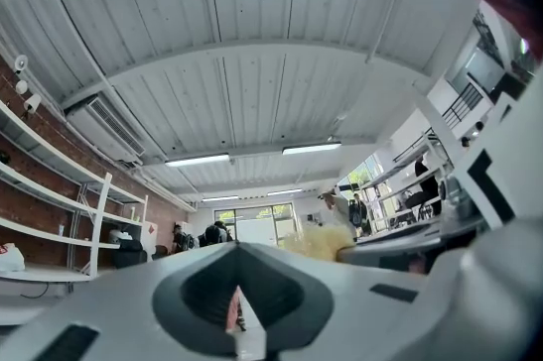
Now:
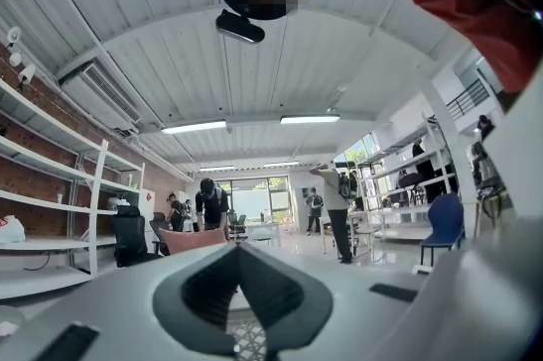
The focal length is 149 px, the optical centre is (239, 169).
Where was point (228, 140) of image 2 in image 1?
[231, 171]
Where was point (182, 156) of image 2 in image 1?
[185, 187]
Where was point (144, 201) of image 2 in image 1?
[146, 234]
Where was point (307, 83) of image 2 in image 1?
[307, 114]
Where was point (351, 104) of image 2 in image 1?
[352, 129]
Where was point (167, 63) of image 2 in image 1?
[171, 100]
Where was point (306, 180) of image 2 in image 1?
[310, 207]
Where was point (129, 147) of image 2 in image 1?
[133, 178]
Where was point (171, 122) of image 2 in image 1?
[174, 155]
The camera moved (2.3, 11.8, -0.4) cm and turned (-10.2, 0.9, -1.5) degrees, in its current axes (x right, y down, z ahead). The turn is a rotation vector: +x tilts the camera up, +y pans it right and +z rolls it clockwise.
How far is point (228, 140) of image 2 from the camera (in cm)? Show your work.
Match in image 1: (231, 171)
Lens distortion: small
With the camera's turn undone = (231, 171) rotated by (10.2, -0.9, 1.5) degrees = (229, 144)
Parallax in y = 144 - 140 = 4 px, too small to triangulate
Estimated depth ≈ 385.6 cm
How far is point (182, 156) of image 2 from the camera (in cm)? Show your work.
Match in image 1: (185, 187)
Lens distortion: small
With the camera's turn undone = (185, 187) rotated by (10.2, -0.9, 1.5) degrees = (182, 159)
Parallax in y = 159 - 156 = 3 px, too small to triangulate
Estimated depth ≈ 458.4 cm
